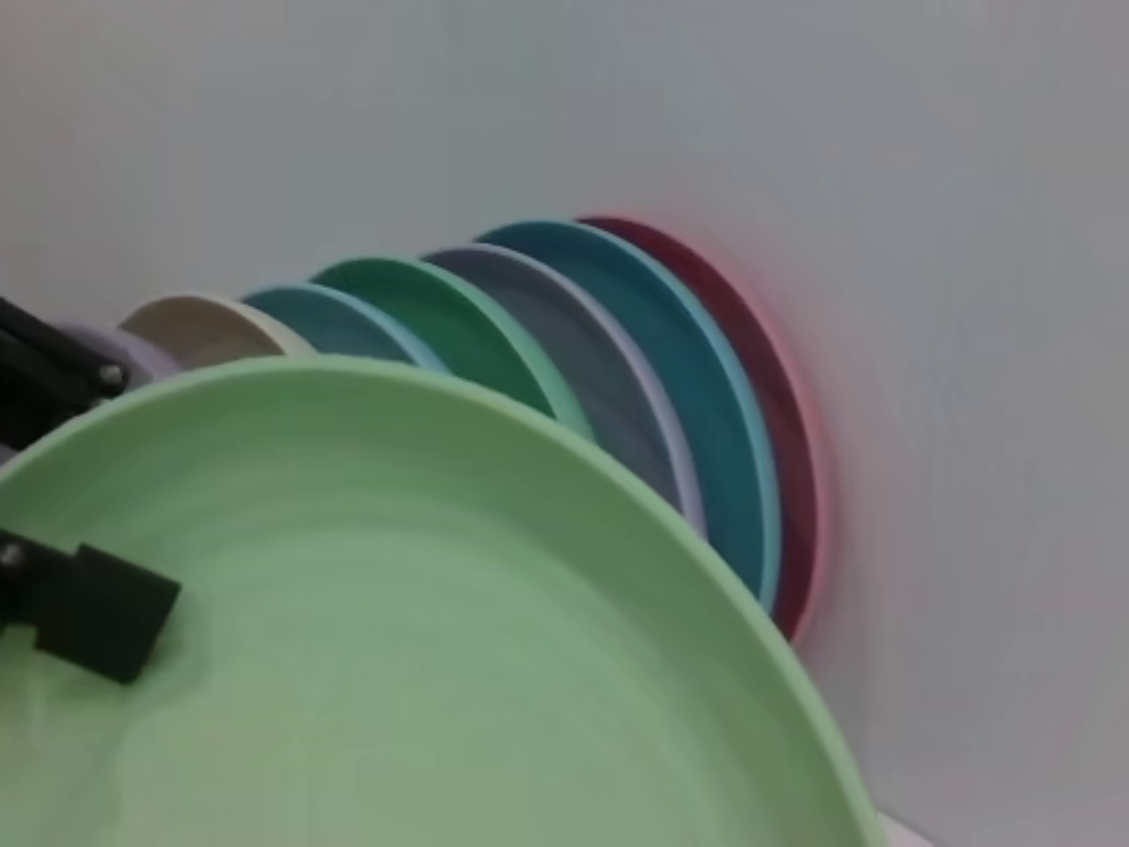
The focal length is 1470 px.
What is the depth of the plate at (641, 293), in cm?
46.9
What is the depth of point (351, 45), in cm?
57.7
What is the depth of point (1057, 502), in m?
0.425
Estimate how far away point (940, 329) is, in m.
0.434
